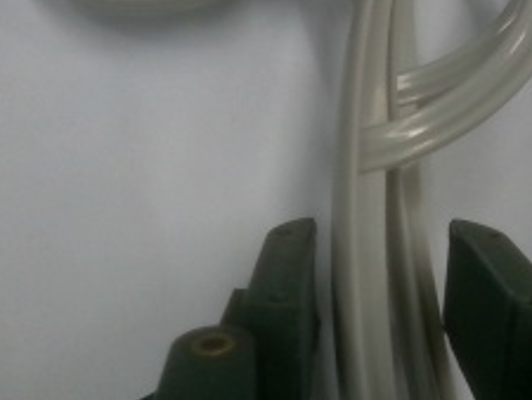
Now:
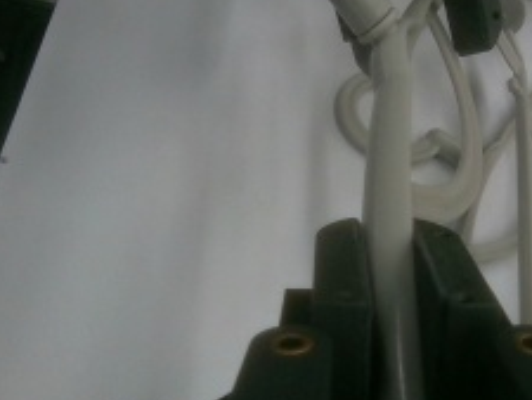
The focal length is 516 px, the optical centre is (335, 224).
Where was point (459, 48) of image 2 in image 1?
moved
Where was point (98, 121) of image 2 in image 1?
out of view
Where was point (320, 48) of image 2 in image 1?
out of view
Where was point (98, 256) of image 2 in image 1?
out of view
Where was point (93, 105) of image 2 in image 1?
out of view
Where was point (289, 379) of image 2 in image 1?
on the gripper
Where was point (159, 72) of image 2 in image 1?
out of view
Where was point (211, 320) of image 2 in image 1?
out of view
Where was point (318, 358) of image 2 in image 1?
on the gripper
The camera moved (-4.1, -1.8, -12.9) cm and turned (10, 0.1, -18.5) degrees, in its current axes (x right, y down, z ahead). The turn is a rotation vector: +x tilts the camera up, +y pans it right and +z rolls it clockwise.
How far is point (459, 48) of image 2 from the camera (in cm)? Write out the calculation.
Match in image 1: it moved, so can't triangulate
Estimated depth ≈ 19.9 cm
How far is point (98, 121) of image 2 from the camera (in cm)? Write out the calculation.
Match in image 1: out of view, so can't triangulate
Estimated depth ≈ 23.7 cm
